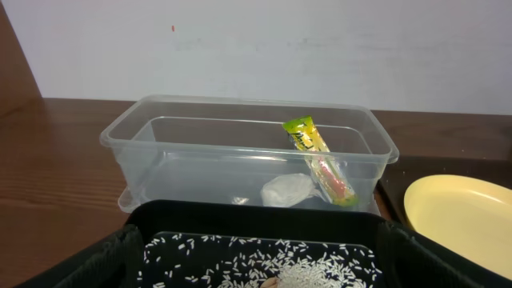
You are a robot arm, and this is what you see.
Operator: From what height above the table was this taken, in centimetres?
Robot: 24.6
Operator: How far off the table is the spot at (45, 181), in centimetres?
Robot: 0.0
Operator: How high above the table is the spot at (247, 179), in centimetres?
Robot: 5.4
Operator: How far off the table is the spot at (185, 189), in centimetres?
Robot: 3.0
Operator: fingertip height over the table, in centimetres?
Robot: 16.7
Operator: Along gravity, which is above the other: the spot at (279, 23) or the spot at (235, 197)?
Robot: spot at (279, 23)
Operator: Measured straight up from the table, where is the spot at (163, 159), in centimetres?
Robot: 8.1
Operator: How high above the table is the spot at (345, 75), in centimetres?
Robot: 8.0
